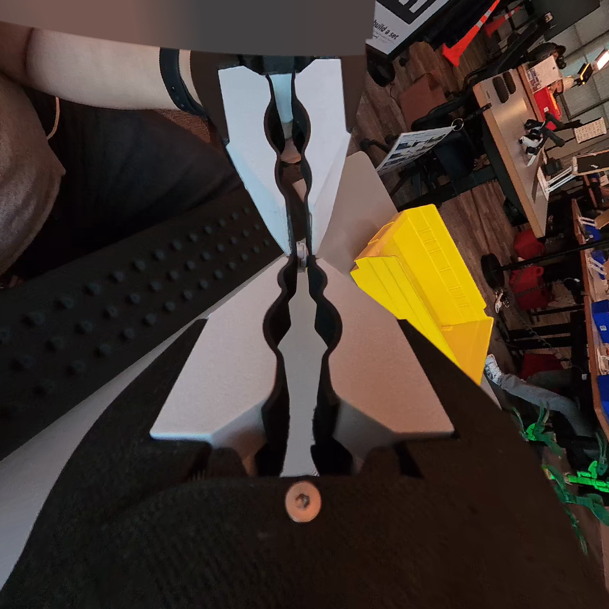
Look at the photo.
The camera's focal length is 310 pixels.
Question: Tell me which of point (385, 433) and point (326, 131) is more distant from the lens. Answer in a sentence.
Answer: Point (326, 131) sits farther back.

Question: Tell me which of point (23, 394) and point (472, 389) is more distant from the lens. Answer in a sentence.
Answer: Point (23, 394) sits farther back.

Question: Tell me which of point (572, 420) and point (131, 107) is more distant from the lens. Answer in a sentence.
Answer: Point (572, 420) sits farther back.

